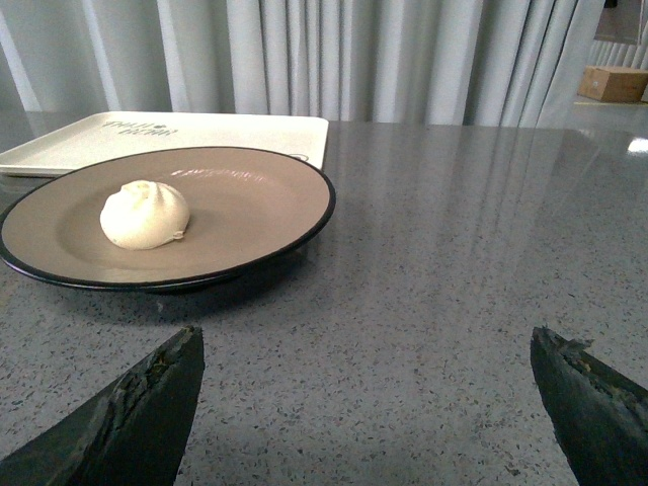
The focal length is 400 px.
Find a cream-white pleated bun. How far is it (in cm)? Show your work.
Position in the image: (145, 217)
Edge pixels: (103, 228), (184, 200)
Apparent size = √((184 - 103)² + (228 - 200)²) = 86 px
True size ≈ 5.6 cm
Distance from the camera = focal length × true size / apparent size = 400 × 5.6 / 86 = 26.0 cm
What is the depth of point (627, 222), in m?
0.381
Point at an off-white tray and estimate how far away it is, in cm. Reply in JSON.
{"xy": [108, 136], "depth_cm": 60.0}
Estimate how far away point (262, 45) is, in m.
0.647
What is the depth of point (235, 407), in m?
0.194
